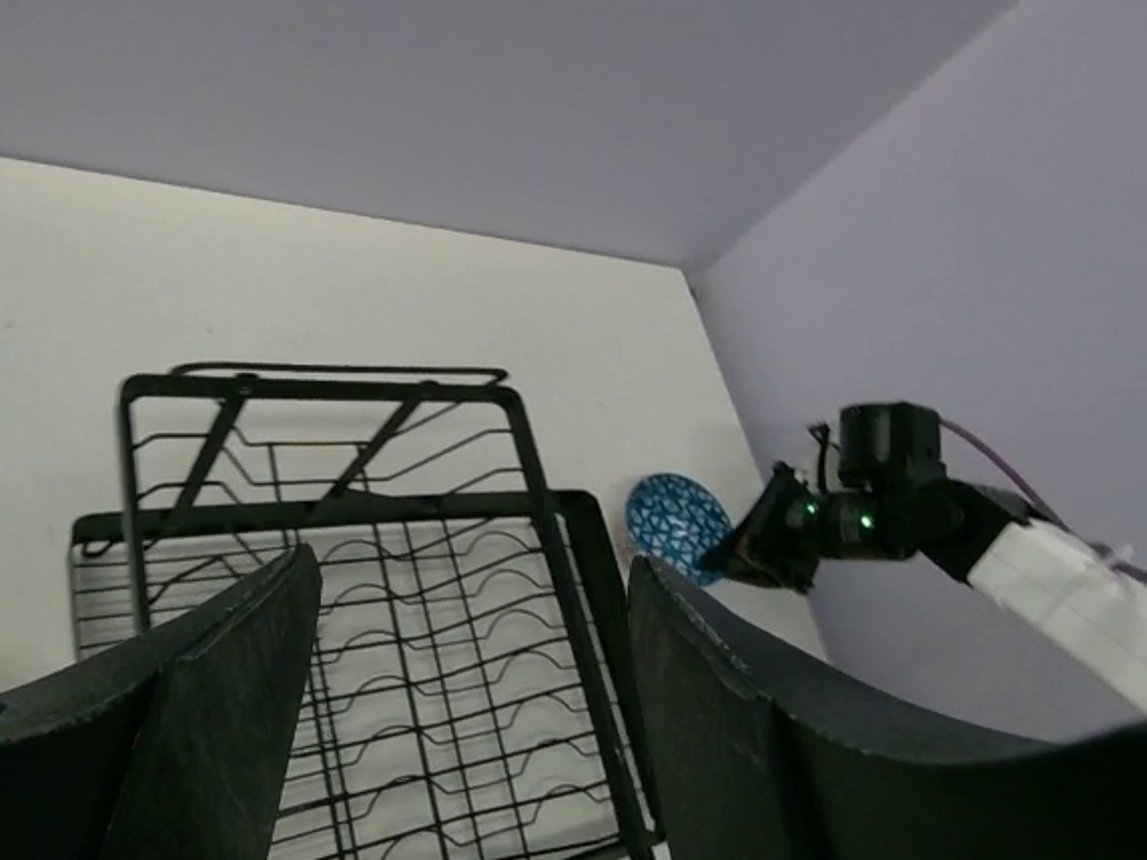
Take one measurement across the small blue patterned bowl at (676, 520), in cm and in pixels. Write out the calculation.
Physical size ~ 9.2 cm
Edges: (631, 496), (715, 543)
Size in the image = sqrt((715 - 631)**2 + (543 - 496)**2) = 96 px
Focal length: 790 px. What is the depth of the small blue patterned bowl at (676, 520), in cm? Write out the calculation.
Distance = focal length * physical size / size in the image = 790 * 9.2 / 96 = 75.7 cm
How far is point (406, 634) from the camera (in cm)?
60.0
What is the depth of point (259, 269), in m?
0.686
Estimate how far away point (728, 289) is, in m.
1.013
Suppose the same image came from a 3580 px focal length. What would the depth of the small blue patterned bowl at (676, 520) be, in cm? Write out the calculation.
Distance = focal length * physical size / size in the image = 3580 * 9.2 / 96 = 343.1 cm
